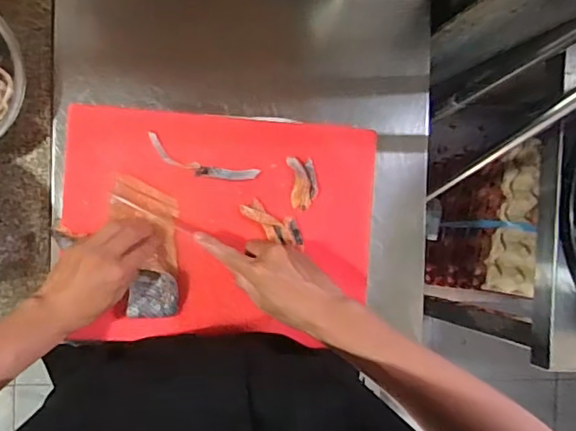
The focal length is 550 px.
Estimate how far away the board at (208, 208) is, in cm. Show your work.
Opposite edges: (60, 224), (370, 224)
True size ≈ 37.5 cm
Apparent size = 370 − 60 = 310 px
Distance from the camera = focal length × true size ÷ apparent size = 550 × 37.5 ÷ 310 = 66.5 cm
